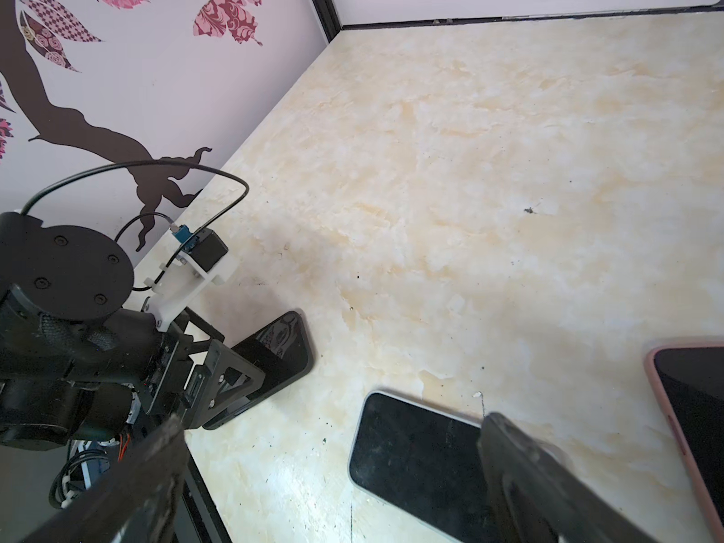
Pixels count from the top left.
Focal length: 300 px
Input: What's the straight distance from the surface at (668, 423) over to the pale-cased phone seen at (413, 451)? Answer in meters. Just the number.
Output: 0.169
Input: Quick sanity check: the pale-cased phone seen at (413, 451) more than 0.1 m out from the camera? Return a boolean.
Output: true
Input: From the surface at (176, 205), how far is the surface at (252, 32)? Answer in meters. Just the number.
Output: 0.376
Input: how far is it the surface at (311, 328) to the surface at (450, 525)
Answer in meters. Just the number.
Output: 0.202
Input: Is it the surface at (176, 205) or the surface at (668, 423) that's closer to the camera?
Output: surface at (668, 423)
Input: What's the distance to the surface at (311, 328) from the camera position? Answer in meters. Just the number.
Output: 0.352
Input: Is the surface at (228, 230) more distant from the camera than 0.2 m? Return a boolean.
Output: true
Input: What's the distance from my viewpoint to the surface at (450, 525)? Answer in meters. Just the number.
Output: 0.231
